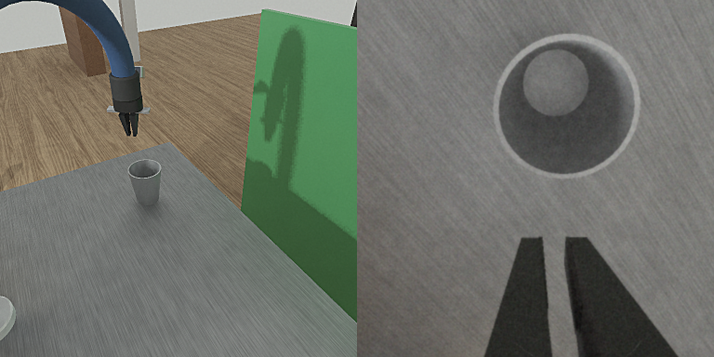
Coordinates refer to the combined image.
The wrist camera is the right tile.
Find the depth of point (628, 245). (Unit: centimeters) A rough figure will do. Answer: 35 cm from the camera.
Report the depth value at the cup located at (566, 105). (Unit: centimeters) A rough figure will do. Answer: About 29 cm.
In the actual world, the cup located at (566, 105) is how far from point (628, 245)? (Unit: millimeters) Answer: About 148 mm.
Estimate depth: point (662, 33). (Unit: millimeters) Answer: Maybe 271 mm.
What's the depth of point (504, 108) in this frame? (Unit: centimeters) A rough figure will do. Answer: Its depth is about 21 cm.
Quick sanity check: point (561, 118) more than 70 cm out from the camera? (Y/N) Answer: N
